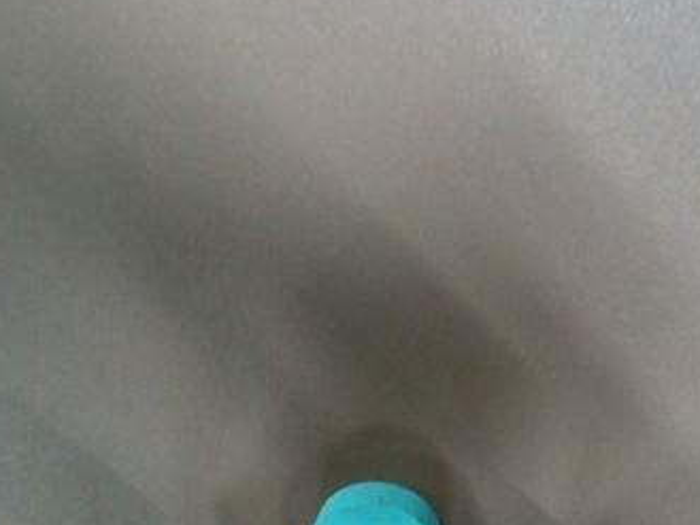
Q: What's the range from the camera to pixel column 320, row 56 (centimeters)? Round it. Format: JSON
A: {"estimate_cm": 13}
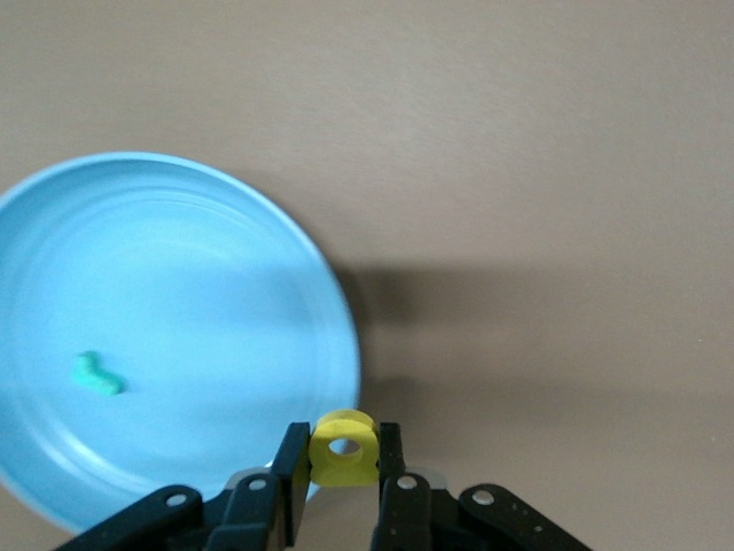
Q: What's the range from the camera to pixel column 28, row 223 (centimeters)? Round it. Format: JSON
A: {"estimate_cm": 21}
